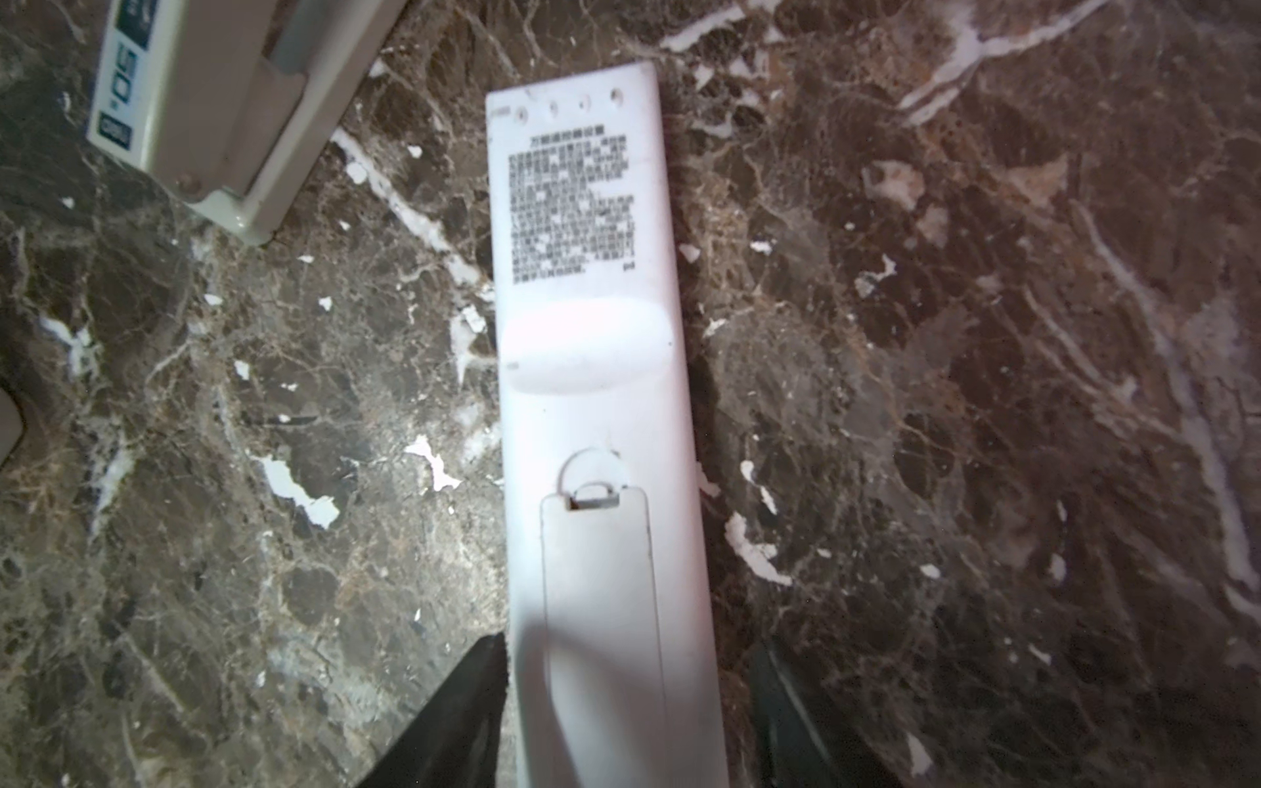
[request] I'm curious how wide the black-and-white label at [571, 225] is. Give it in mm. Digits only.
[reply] 32
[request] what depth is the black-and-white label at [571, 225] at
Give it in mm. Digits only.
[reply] 113
